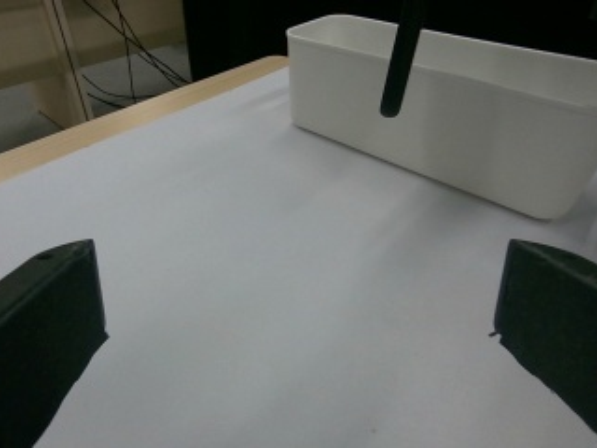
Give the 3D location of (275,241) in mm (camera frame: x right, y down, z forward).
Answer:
(-18, 13, 297)

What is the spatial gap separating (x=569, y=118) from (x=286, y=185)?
0.675 feet

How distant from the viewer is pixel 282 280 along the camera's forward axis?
0.267 metres

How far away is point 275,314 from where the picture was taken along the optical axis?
0.246 meters

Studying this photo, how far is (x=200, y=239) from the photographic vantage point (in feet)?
0.961

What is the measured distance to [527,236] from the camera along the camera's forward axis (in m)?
0.318

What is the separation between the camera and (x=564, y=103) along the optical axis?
10.85 inches

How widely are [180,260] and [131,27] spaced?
64.48 inches

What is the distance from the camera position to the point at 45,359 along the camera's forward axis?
66mm

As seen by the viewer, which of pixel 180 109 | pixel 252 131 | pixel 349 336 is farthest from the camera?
pixel 180 109

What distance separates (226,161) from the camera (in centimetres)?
37.9

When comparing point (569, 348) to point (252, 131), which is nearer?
point (569, 348)

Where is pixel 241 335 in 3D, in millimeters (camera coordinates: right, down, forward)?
(-33, 64, 233)

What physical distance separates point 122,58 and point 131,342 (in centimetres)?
180.2

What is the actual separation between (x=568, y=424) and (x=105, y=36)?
1.769m

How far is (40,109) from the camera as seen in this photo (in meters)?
1.848

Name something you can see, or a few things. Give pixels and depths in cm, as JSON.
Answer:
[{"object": "long white tub", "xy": [469, 112], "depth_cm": 31.3}, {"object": "thin dark bar", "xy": [400, 56], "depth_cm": 22.1}]

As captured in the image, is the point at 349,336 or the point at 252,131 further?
the point at 252,131
